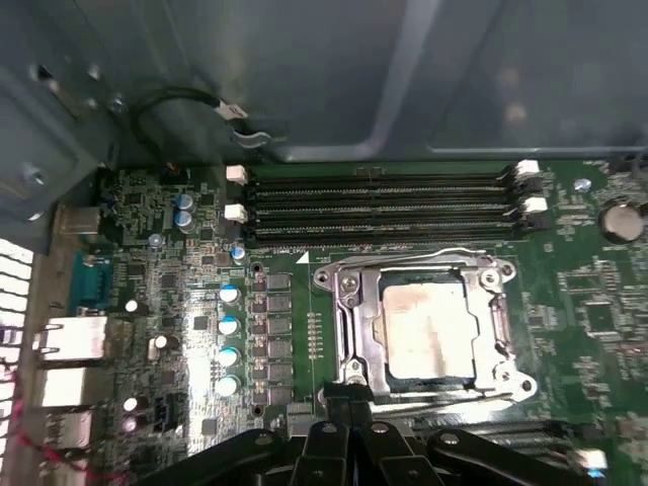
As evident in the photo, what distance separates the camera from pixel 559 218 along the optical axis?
8.57 inches

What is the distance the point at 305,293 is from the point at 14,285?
0.119 meters

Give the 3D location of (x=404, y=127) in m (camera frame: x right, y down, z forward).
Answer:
(0.040, -0.059, 0.195)

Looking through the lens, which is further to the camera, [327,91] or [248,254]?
[248,254]

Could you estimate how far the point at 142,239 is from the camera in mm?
204

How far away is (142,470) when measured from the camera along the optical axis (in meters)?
0.172

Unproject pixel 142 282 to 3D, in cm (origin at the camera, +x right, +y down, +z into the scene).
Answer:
(-8.9, 1.7, 19.8)

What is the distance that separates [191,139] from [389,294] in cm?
12.1

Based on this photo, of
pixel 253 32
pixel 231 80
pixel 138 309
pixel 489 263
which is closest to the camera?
pixel 253 32

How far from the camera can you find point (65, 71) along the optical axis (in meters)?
0.136

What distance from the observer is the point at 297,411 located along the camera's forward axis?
18.4 cm

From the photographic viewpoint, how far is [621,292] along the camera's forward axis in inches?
8.17

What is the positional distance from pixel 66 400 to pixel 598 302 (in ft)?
0.822

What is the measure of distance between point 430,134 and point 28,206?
178mm

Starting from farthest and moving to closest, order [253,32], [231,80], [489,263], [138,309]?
1. [489,263]
2. [138,309]
3. [231,80]
4. [253,32]

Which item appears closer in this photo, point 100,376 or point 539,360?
point 100,376

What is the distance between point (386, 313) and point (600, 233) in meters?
0.130

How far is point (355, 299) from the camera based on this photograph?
0.644 feet

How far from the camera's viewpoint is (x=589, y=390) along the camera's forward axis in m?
0.193

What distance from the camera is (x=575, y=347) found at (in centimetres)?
19.8

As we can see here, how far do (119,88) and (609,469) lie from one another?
27.1cm

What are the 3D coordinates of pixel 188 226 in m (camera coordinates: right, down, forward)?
(-0.067, -0.011, 0.201)

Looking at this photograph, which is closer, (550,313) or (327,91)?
(327,91)
